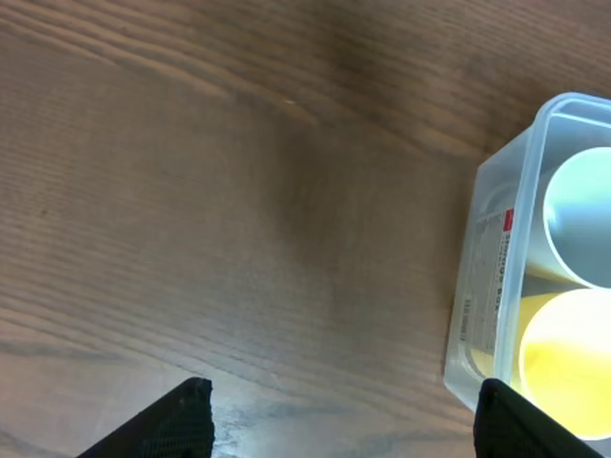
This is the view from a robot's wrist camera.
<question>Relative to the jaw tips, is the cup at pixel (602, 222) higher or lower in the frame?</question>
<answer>higher</answer>
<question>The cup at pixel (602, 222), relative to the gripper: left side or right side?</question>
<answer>right</answer>
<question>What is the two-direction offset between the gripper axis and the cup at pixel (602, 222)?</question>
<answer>15.6 cm to the right, 2.9 cm down</answer>
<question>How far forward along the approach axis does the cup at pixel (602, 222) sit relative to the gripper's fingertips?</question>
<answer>16.7 cm</answer>
